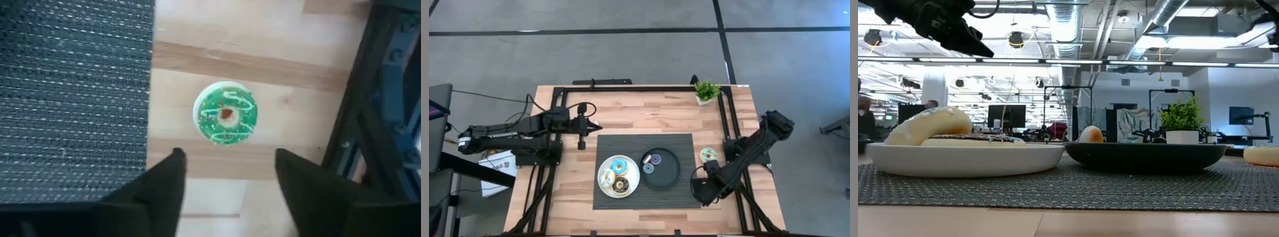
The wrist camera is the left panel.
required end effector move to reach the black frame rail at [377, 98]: 12 centimeters to the right, 1 centimeter up, 6 centimeters forward
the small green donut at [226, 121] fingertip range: 5 centimeters
